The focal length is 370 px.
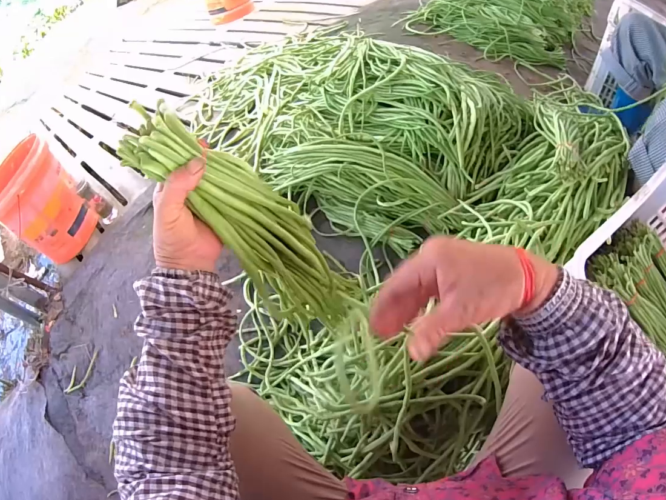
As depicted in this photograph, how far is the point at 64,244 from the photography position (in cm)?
97.9

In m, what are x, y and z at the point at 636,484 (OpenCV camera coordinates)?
(0.210, 0.160, 0.152)

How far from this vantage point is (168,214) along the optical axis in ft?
0.920

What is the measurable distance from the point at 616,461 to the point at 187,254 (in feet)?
1.296

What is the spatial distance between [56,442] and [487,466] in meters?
1.047

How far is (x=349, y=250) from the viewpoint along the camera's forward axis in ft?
2.700

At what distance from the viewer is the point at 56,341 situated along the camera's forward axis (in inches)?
34.27

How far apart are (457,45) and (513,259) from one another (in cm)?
124.5

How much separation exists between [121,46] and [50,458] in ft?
8.834

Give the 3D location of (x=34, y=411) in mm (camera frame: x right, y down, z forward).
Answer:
(-945, 482, 797)

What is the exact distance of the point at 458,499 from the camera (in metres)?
0.236

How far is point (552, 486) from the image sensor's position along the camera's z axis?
0.206 meters

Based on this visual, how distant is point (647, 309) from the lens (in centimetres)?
48.6

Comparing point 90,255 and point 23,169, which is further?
point 90,255

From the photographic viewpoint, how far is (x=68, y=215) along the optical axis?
969 millimetres

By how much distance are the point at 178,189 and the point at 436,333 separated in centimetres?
22.3

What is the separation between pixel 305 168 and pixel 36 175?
0.799m

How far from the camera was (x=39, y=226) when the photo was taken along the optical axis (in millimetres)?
882

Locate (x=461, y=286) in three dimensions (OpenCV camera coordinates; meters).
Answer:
(0.086, 0.024, 0.238)
